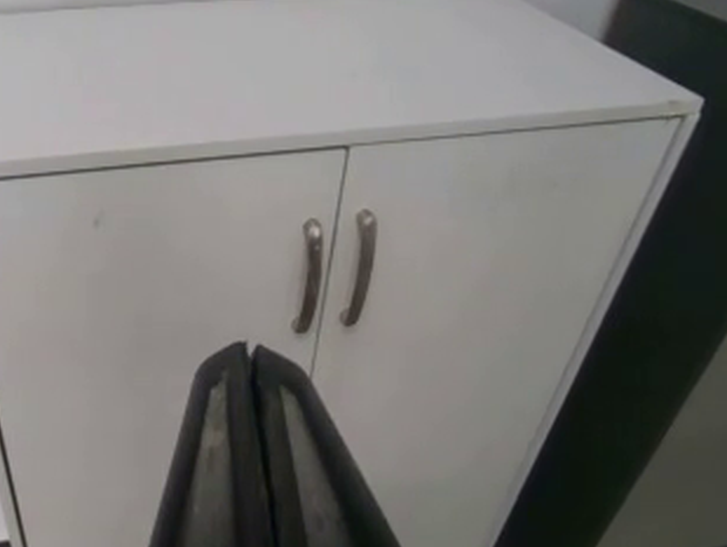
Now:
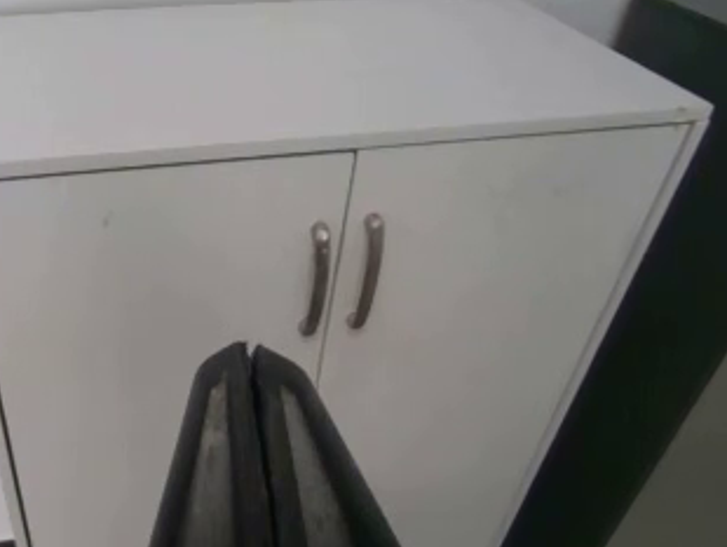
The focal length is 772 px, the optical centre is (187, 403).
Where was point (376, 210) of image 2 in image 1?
[368, 206]
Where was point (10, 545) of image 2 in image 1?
[5, 546]
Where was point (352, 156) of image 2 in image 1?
[345, 152]
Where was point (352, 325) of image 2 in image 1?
[346, 322]
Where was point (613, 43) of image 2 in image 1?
[604, 37]
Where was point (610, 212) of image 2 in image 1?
[603, 207]
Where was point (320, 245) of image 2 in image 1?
[312, 242]
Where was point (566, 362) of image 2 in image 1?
[560, 357]
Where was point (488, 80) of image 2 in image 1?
[480, 76]
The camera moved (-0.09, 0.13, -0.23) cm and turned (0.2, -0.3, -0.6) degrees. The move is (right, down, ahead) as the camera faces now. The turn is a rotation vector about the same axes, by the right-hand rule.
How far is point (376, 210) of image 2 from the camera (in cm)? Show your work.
In image 1: (368, 206)
Lens distortion: small
Without the rotation = (368, 206) rotated by (-0.2, 0.3, 0.6) degrees = (374, 211)
Shift in x = 374 - 376 = -2 px, too small to triangulate
Depth ≈ 55.1 cm
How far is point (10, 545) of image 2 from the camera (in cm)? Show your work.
In image 1: (5, 546)
Lens distortion: small
Without the rotation = (5, 546) rotated by (-0.2, 0.3, 0.6) degrees = (8, 547)
Shift in x = 8 - 10 = -2 px, too small to triangulate
Depth ≈ 117.9 cm
